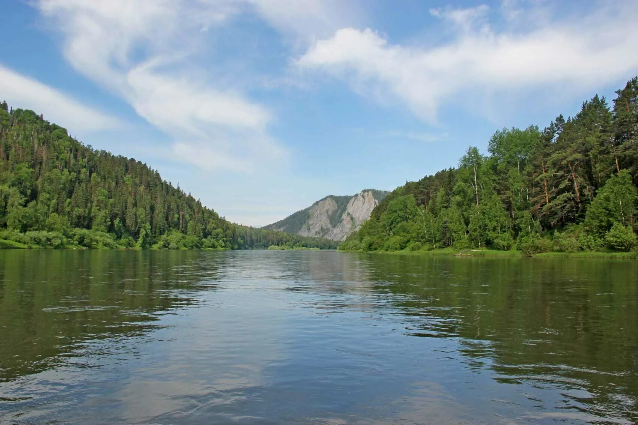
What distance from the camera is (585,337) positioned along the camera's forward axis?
1712 centimetres

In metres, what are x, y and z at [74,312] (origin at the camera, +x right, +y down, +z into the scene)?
(-12.53, 5.14, 22.19)

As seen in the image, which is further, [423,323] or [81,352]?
[423,323]

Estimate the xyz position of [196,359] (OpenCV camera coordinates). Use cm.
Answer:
(-399, 477, 1402)

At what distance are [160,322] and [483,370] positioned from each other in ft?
48.2

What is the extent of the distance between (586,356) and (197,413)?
12.4 metres

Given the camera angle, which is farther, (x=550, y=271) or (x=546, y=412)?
(x=550, y=271)

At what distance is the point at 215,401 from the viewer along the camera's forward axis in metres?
10.3

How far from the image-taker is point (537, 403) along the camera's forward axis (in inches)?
401

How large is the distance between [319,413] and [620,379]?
8.55 metres

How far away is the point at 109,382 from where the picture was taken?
38.1 feet

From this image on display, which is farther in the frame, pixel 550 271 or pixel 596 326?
pixel 550 271

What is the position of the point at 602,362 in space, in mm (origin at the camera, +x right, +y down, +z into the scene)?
(8869, 4701, 13508)

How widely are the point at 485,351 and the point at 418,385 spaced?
15.8 feet

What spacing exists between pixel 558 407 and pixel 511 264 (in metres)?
66.0

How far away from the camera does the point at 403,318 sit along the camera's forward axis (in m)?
22.0

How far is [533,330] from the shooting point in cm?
1850

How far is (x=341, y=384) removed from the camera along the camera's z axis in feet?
37.9

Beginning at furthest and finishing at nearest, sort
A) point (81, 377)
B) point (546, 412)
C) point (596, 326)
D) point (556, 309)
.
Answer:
1. point (556, 309)
2. point (596, 326)
3. point (81, 377)
4. point (546, 412)

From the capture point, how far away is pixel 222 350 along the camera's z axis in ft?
50.0

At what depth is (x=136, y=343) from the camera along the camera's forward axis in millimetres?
16109

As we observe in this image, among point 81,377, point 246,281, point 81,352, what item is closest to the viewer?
point 81,377

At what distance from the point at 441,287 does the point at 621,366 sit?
24.0 meters
